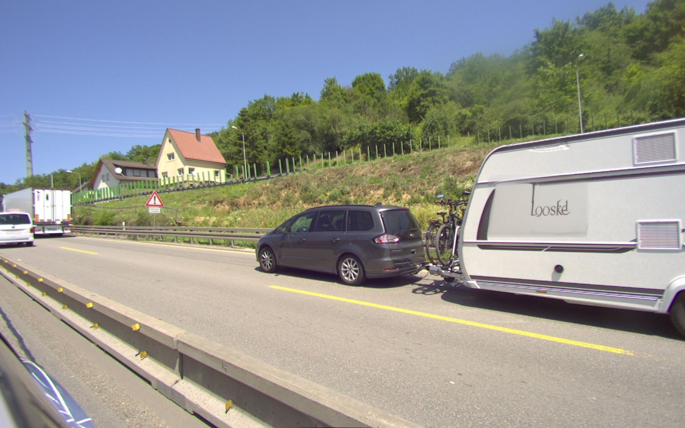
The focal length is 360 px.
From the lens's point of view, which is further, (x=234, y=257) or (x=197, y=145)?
(x=197, y=145)

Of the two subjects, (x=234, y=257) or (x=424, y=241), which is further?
(x=234, y=257)

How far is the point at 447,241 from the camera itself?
6485mm

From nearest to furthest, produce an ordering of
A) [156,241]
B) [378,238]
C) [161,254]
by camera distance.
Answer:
[378,238] → [161,254] → [156,241]

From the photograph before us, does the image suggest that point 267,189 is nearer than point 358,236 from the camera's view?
No

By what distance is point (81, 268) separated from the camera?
36.1 feet

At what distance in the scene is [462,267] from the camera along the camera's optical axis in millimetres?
6583

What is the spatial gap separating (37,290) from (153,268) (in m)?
4.28

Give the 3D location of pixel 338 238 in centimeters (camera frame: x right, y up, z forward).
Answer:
(3, -53, 774)

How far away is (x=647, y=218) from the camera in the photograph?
428cm

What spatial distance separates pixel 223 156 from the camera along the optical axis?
7385 centimetres

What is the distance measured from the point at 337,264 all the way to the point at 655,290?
508 centimetres

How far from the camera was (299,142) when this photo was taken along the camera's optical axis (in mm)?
54589

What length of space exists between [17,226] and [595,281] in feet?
79.1

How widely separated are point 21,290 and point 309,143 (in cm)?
5405

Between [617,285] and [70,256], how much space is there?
59.0ft

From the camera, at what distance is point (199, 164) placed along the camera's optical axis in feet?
188

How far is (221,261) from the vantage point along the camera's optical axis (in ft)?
40.7

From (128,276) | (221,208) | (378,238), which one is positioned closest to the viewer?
(378,238)

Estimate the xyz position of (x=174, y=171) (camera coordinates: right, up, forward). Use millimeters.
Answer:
(-25764, 6394, 56462)

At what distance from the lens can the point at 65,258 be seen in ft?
47.3

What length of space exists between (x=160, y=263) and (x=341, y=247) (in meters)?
7.47

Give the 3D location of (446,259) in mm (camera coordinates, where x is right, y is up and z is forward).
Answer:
(1924, -807, 6295)
